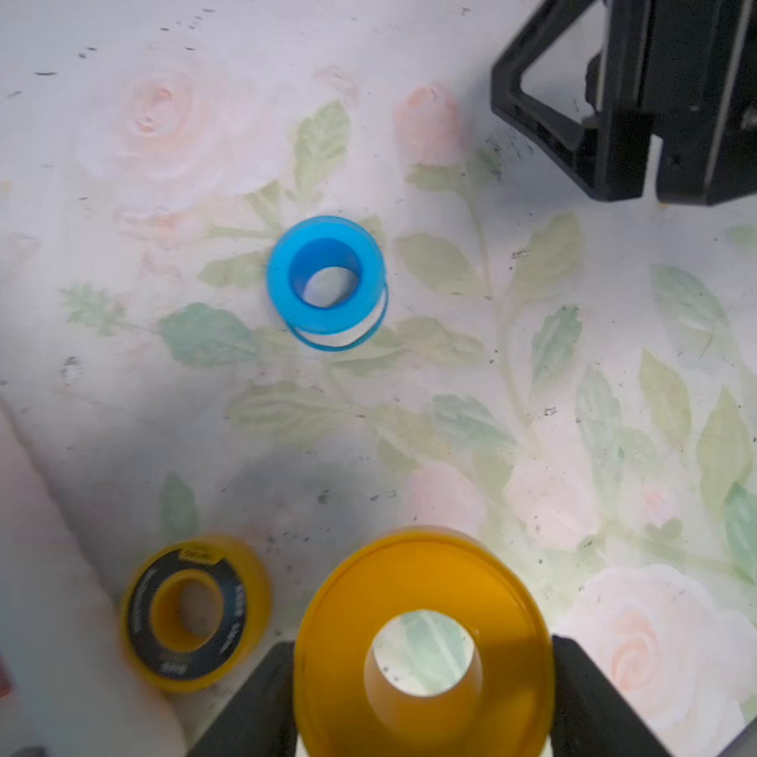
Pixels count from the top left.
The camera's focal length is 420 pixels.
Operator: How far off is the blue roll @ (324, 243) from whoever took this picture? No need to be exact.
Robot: Its depth is about 197 millimetres.
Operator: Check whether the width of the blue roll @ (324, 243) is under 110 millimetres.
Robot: yes
